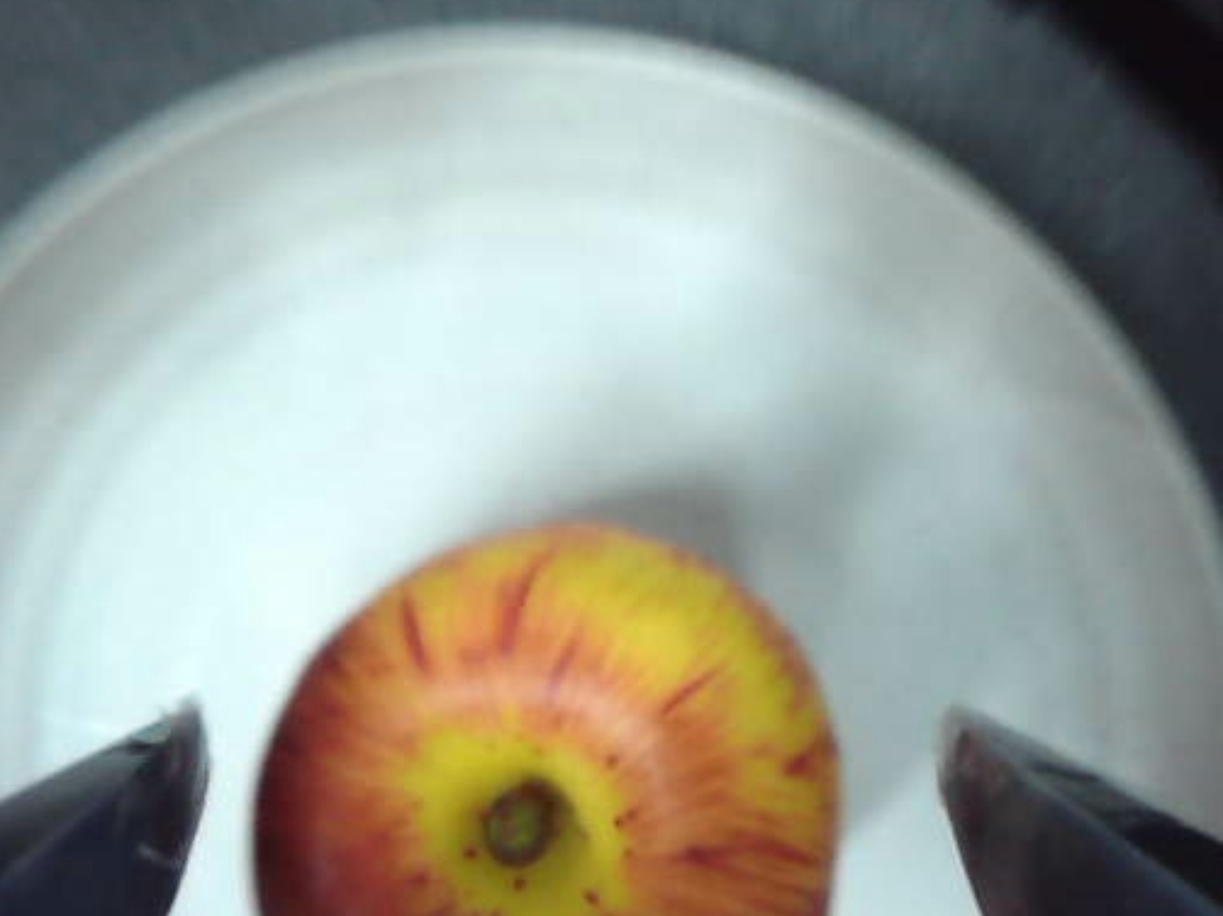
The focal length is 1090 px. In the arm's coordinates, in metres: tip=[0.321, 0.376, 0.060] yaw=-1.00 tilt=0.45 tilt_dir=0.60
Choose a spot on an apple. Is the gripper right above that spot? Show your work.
Apple: pixel (546, 795)
Where the gripper would land: (578, 737)
Offset right in the image ≈ -0.003 m
Offset up in the image ≈ -0.003 m
Image right, in the arm's axes = (cos(yaw), sin(yaw)) = (cos(-1.00), sin(-1.00)) = (0.540, -0.841)
Image up, in the arm's axes = (-sin(yaw), cos(yaw)) = (0.841, 0.540)
Move = offset right · image right + offset up · image up = -0.003 · (0.540, -0.841) + (-0.003) · (0.841, 0.540) = (-0.004, 0.001) m
Goal = tip + move = (0.321, 0.376) + (-0.004, 0.001) = (0.317, 0.377) m
Length of the move = √((-0.004)² + 0.001²) = 0.004 m
Lined up (within 0.02 m)? 0.004 < 0.02, so yes
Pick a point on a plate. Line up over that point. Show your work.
Plate: pixel (410, 295)
Where the gripper would land: (578, 737)
Offset right in the image ≈ -0.027 m
Offset up in the image ≈ 0.063 m
Image right, in the arm's axes = (cos(yaw), sin(yaw)) = (cos(-1.00), sin(-1.00)) = (0.540, -0.841)
Image up, in the arm's axes = (-sin(yaw), cos(yaw)) = (0.841, 0.540)
Move = offset right · image right + offset up · image up = -0.027 · (0.540, -0.841) + 0.063 · (0.841, 0.540) = (0.038, 0.057) m
Goal = tip + move = (0.321, 0.376) + (0.038, 0.057) = (0.359, 0.433) m
Length of the move = √(0.038² + 0.057²) = 0.069 m
Already lined up (within 0.02 m)? 0.069 ≥ 0.02, so no
